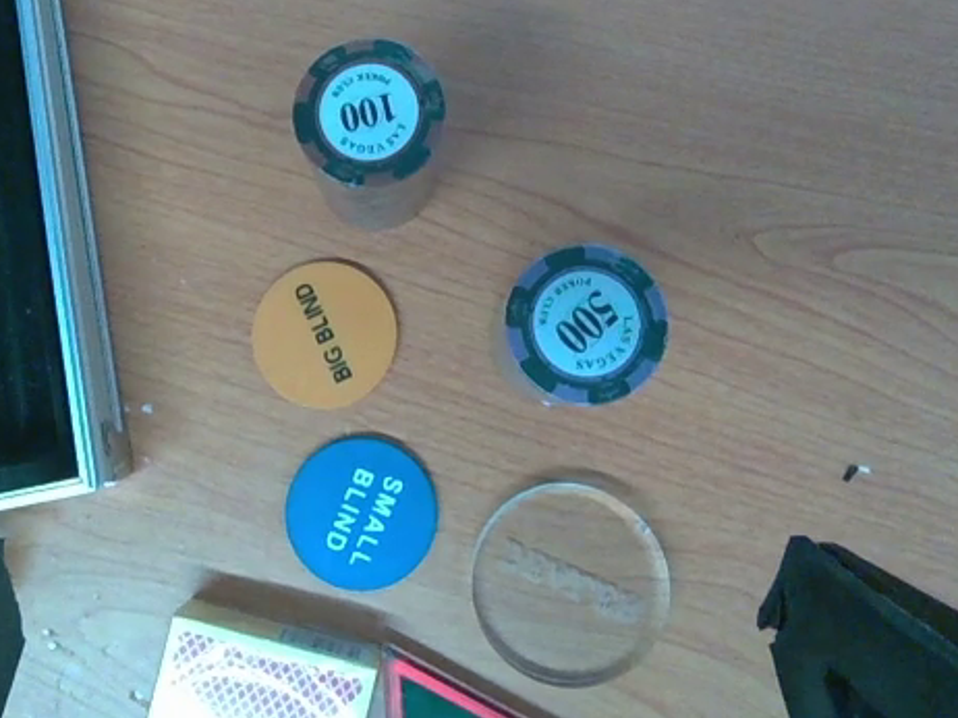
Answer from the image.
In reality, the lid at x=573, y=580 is 0.06 metres wide.
